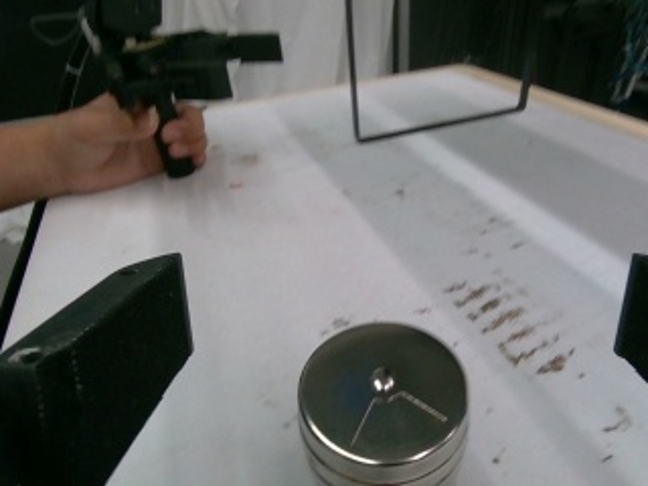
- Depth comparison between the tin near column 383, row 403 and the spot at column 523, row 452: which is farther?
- the spot at column 523, row 452
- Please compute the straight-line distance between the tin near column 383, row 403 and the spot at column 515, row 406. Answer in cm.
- about 11.0 centimetres
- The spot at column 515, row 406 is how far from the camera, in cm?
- about 17.9 centimetres
